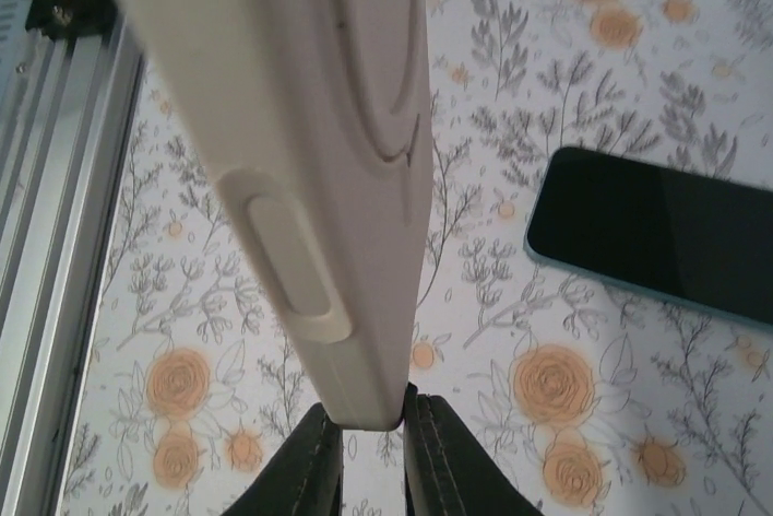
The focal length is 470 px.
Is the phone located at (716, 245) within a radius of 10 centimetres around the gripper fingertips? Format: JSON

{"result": false}

